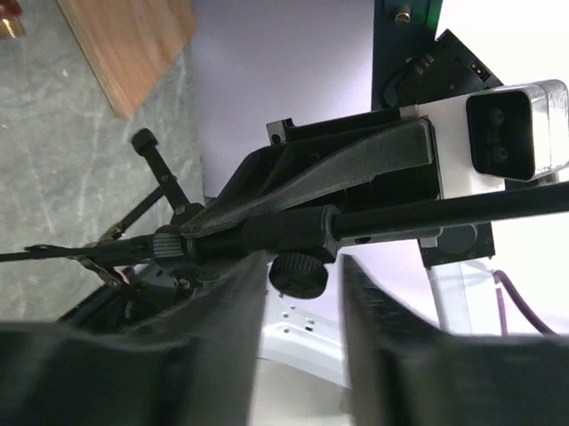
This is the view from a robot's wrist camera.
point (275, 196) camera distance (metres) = 0.174
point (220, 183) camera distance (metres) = 0.710
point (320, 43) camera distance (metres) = 0.591
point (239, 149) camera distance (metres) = 0.681
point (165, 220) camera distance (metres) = 0.545
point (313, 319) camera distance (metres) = 0.436
